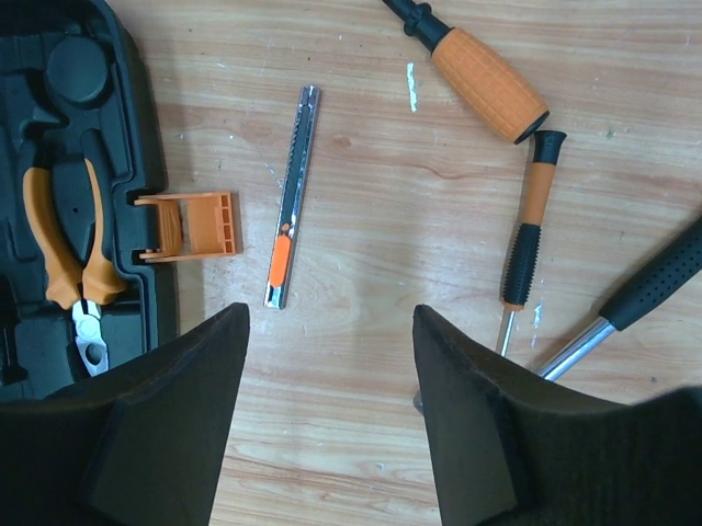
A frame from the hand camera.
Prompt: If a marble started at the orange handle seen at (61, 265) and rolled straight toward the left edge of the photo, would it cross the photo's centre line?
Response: no

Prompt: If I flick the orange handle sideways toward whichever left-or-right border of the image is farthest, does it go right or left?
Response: right

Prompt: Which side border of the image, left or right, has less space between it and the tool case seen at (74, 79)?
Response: left

